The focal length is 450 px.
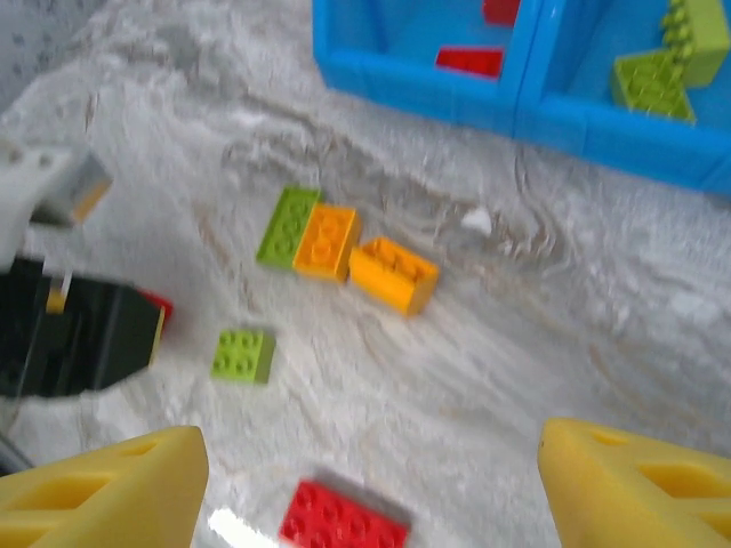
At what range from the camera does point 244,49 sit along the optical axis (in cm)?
43.0

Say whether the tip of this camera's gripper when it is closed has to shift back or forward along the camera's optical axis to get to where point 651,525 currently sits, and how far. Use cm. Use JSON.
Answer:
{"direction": "back", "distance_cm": 3.5}

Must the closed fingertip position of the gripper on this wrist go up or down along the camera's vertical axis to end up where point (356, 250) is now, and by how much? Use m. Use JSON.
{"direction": "up", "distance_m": 0.050}

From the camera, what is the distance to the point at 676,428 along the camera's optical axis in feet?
0.749

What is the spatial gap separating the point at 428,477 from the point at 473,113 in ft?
0.734

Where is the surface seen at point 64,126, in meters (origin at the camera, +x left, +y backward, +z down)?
(0.309, -0.450, -0.151)

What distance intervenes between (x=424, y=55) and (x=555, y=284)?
0.725 feet

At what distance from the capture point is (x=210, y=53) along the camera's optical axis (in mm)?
440

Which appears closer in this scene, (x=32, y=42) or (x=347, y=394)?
(x=347, y=394)

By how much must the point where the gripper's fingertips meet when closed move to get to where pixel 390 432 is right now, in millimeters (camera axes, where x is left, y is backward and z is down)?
(-12, -167, 57)

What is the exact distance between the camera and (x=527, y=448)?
0.790ft

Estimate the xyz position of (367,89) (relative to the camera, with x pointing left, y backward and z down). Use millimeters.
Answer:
(0, -323, -135)

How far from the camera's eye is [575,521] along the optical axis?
79 mm

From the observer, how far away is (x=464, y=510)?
23.6 cm

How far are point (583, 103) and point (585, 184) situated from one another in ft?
0.198

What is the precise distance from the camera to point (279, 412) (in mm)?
281

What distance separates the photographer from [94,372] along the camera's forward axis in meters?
0.227

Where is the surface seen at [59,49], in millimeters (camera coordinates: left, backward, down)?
(353, -508, -259)

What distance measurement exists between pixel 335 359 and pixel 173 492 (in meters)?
0.208

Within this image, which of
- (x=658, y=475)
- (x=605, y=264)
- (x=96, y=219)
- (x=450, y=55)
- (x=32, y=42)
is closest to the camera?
(x=658, y=475)

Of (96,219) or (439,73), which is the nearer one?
(439,73)

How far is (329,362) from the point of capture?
286 mm

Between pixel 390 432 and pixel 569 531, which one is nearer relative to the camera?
pixel 569 531

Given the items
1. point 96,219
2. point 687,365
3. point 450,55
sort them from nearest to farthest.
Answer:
point 687,365
point 450,55
point 96,219

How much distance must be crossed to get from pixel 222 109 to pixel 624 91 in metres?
0.322

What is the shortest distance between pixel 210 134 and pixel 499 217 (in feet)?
0.859

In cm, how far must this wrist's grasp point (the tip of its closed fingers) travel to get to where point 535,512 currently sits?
18.2
